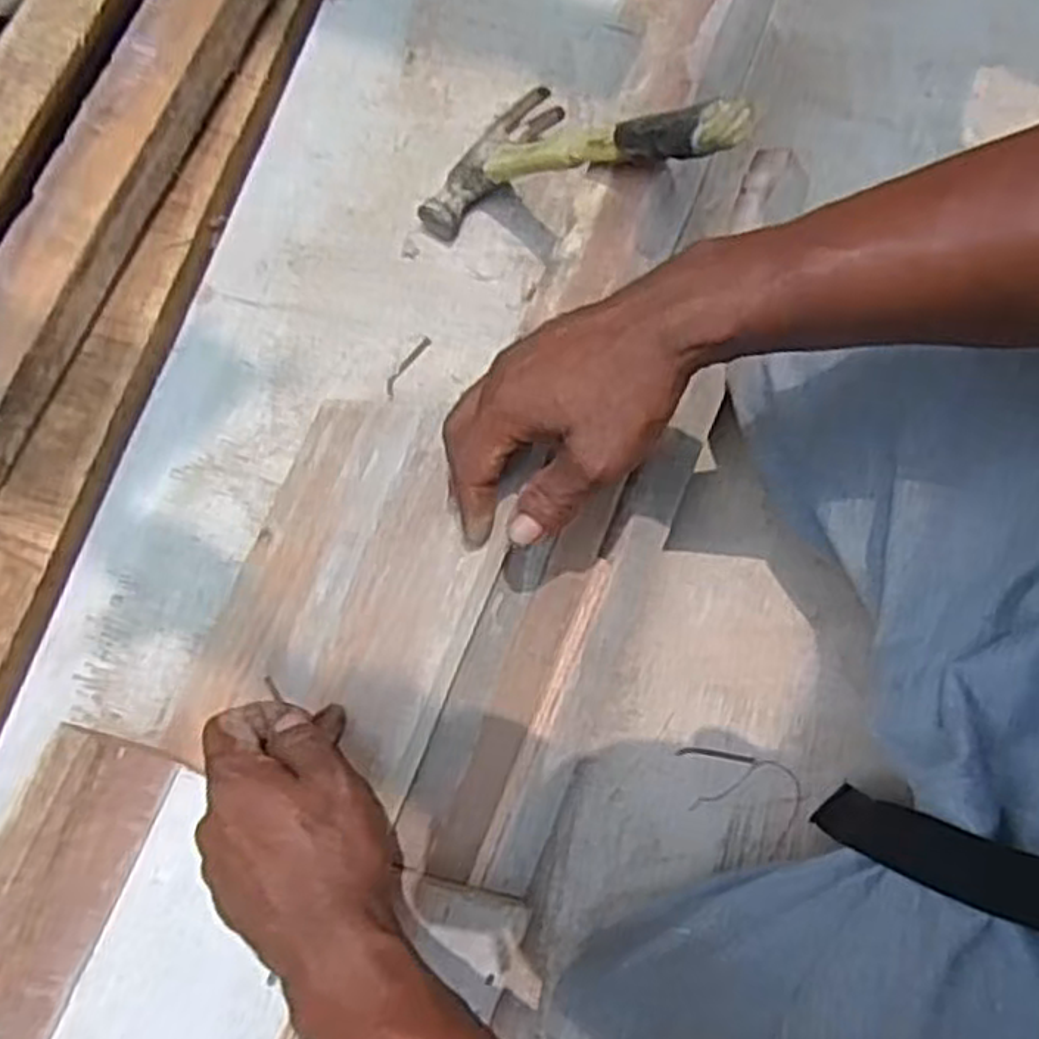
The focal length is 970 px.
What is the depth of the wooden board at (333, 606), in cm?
54.4
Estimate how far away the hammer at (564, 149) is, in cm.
58.0
